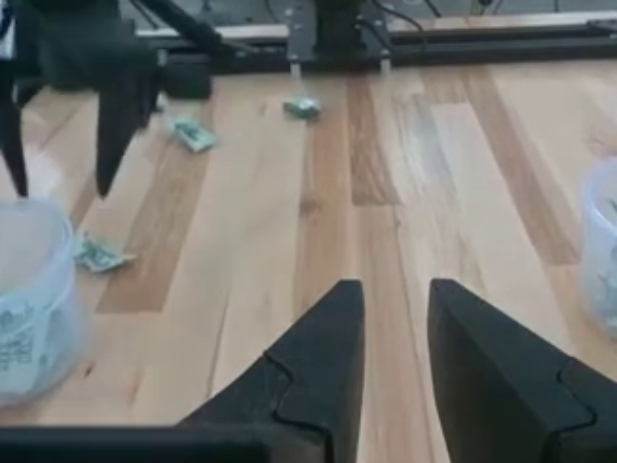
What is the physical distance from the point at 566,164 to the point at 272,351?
533 mm

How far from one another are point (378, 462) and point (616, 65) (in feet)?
1.98

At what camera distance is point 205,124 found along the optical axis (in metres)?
0.65

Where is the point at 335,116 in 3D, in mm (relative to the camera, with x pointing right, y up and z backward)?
(29, 122, -645)

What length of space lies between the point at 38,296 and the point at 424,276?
248 millimetres

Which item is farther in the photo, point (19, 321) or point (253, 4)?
point (253, 4)

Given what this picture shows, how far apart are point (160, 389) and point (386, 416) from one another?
5.29 inches

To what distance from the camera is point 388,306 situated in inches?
16.43

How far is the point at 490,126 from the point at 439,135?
0.185 feet

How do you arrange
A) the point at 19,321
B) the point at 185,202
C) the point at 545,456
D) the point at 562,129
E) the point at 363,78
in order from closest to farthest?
the point at 545,456
the point at 19,321
the point at 185,202
the point at 562,129
the point at 363,78

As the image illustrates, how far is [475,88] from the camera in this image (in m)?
0.68

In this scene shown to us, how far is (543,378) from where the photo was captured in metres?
0.07

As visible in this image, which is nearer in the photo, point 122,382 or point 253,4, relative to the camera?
point 122,382

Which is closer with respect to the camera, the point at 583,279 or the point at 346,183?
the point at 583,279

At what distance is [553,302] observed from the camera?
41.1cm

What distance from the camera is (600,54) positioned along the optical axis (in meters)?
0.74

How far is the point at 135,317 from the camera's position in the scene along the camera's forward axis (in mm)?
424

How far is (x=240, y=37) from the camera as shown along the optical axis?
0.81 meters

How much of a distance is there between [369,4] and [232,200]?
334mm

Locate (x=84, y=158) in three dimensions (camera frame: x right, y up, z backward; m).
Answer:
(-0.218, 0.072, -0.610)

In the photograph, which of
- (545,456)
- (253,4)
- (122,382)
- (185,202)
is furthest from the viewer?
(253,4)

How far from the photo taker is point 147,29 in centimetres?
87.7

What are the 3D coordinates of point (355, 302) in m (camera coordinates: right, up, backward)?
(0.008, -0.011, -0.097)
